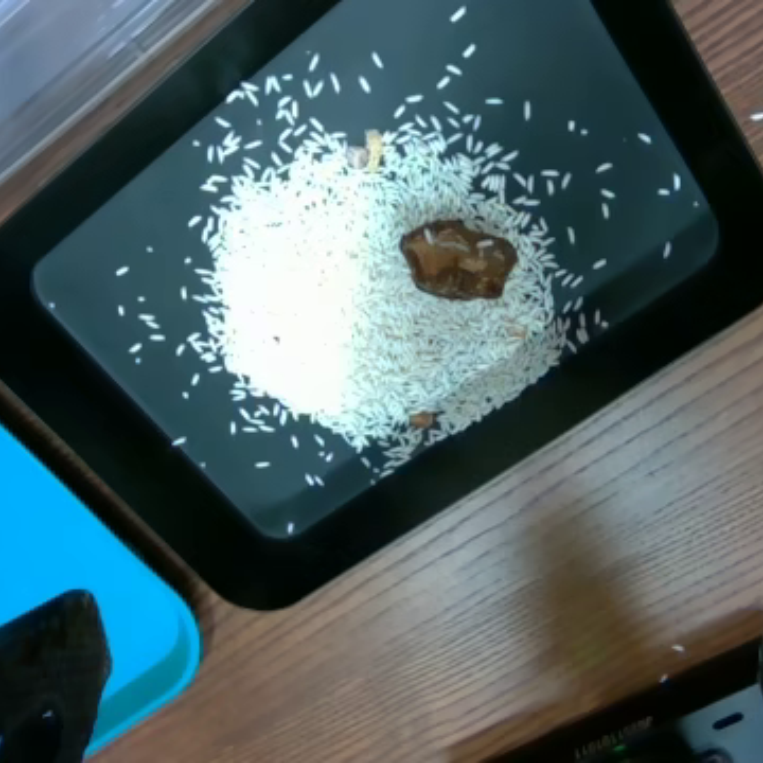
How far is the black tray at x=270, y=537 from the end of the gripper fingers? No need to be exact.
About 25 centimetres from the black tray at x=270, y=537.
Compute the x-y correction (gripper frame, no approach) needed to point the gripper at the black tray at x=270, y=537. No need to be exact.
Shift 8 centimetres left and 14 centimetres down.
